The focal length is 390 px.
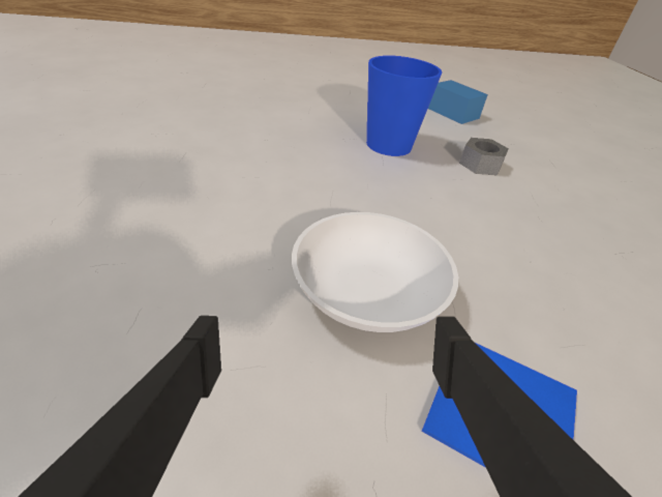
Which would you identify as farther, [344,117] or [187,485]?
[344,117]

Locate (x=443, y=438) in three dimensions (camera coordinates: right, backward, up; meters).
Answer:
(0.052, -0.181, -0.087)

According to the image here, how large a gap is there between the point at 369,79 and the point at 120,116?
0.26 metres

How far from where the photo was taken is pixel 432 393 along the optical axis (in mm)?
201

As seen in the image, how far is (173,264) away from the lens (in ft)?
0.83

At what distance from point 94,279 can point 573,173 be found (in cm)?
44.1

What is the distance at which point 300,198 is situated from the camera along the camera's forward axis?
0.33 m

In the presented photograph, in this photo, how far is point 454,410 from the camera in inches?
7.56

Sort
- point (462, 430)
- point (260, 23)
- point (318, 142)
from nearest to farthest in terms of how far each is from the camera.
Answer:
point (462, 430)
point (318, 142)
point (260, 23)

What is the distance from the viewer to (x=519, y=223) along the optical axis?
0.33 m

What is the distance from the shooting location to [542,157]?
1.414 feet

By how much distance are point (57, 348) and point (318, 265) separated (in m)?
0.15

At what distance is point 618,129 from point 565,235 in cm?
31.1

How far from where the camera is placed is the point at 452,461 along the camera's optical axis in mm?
177

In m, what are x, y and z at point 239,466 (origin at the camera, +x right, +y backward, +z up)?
(-0.039, -0.167, -0.092)

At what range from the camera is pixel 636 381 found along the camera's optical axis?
0.22 meters

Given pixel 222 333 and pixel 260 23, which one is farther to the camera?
pixel 260 23

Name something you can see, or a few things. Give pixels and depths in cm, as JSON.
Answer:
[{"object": "bowl", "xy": [374, 271], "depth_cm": 26.0}, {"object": "nut", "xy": [481, 158], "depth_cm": 37.7}, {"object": "block", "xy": [457, 101], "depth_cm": 47.6}, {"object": "cup", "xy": [397, 101], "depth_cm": 35.7}]
